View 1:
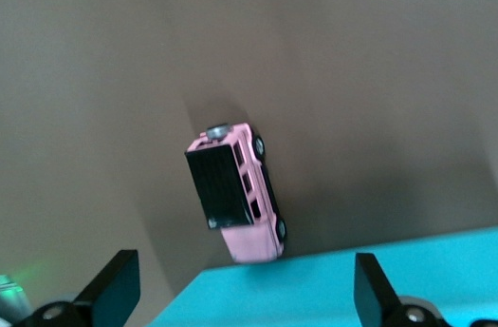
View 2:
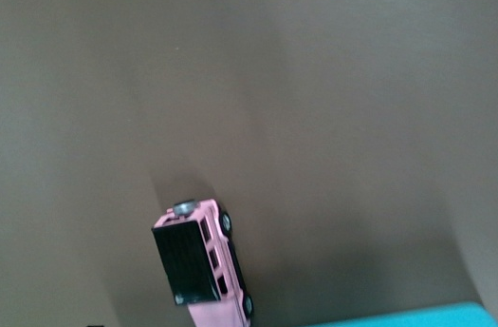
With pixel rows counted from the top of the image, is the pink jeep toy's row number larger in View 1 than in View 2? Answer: No.
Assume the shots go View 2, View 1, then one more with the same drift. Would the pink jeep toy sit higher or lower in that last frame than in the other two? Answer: Higher.
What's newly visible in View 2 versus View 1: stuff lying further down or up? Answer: Up.
